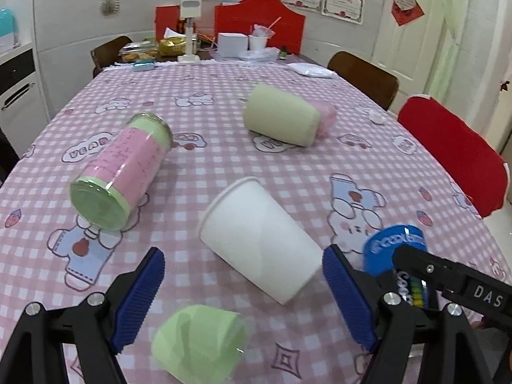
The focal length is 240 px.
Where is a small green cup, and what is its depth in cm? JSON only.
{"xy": [199, 344], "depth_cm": 10.5}
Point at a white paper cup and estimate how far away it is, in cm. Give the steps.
Pixel: (245, 226)
Edge pixels: (216, 197), (306, 283)
Apparent span = √((306 - 216)² + (283 - 197)²) = 124 px
Physical span ≈ 8.7 cm
Depth = focal length × physical span / apparent span = 240 × 8.7 / 124 = 16.8 cm
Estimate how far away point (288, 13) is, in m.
0.870
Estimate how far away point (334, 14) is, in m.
1.040
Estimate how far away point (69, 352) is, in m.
0.119
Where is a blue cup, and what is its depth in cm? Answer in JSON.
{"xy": [378, 249], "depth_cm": 17.2}
